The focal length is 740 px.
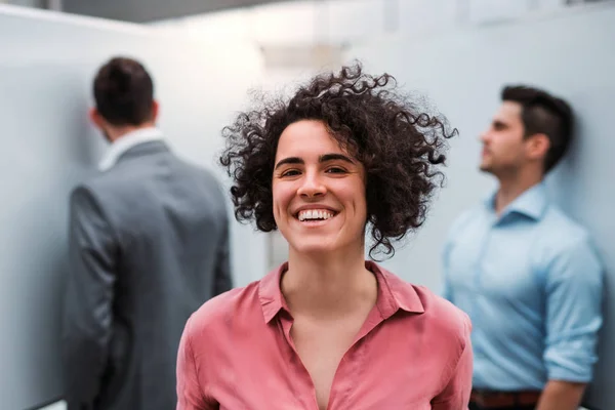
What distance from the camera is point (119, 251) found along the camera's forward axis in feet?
6.97

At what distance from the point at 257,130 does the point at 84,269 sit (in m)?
0.86

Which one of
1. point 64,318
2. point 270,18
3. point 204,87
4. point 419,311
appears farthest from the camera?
point 270,18

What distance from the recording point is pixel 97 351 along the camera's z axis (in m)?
2.14

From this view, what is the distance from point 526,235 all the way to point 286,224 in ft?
4.55

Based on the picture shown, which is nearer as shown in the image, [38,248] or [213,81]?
[38,248]

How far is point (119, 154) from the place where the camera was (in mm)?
2270

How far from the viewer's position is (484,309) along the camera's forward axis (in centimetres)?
246

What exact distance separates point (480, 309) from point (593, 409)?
0.47 m

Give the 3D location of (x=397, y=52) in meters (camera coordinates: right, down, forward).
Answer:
(0.40, -0.67, 3.29)

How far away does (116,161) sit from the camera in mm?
2271

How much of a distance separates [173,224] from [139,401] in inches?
21.6

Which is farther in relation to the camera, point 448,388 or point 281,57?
point 281,57

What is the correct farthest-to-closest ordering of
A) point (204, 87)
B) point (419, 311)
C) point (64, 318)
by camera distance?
point (204, 87), point (64, 318), point (419, 311)

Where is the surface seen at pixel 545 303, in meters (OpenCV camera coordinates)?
(0.76, 0.31, 2.36)

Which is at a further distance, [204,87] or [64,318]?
[204,87]

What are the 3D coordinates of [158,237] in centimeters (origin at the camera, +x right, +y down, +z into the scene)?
(-44, 9, 218)

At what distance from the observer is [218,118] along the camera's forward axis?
3182 millimetres

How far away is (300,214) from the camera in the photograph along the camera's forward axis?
4.23 ft

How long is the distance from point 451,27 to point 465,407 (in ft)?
6.51

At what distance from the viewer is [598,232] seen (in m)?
2.38

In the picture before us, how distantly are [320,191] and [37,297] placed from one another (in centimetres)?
132

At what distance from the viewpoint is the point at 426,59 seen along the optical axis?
125 inches
